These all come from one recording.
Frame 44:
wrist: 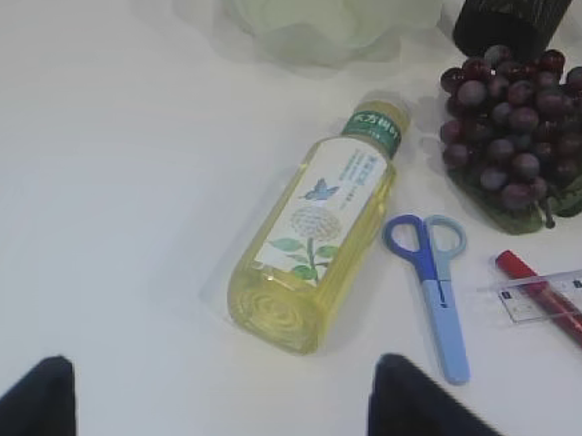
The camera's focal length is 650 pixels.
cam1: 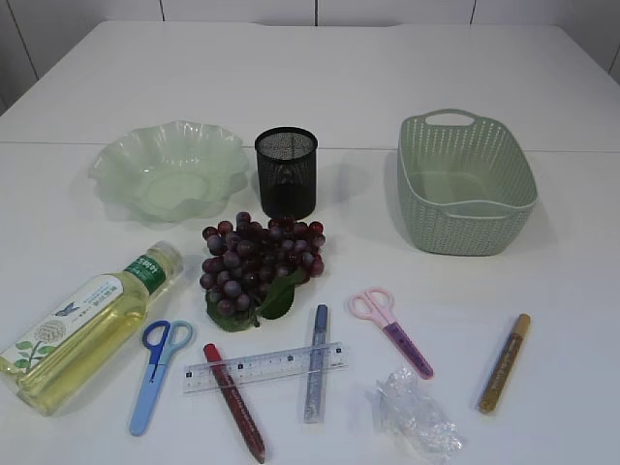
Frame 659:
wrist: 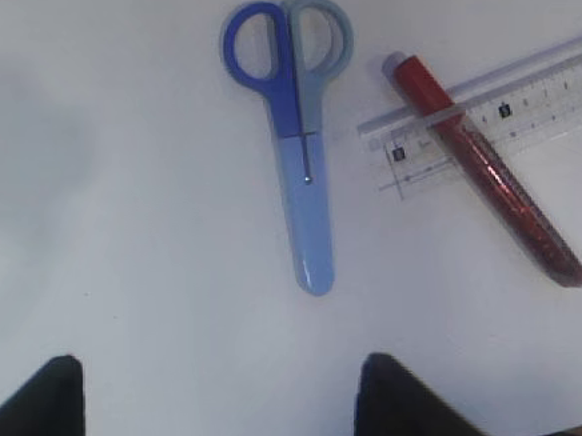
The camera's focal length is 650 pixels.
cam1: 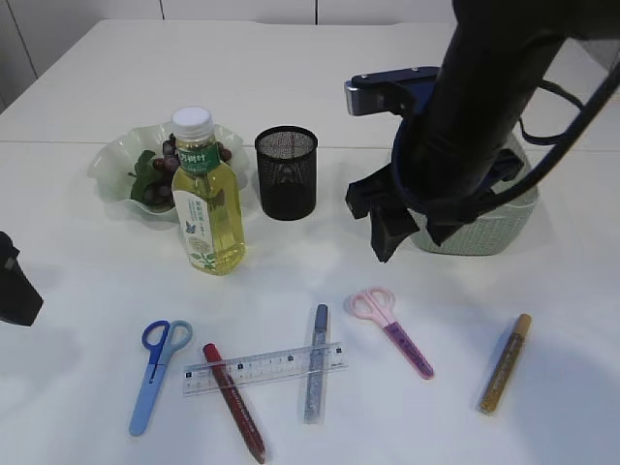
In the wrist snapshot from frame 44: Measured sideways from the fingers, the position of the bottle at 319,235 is 5.8 cm right.
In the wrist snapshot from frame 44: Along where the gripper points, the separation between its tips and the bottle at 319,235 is 24.2 cm.
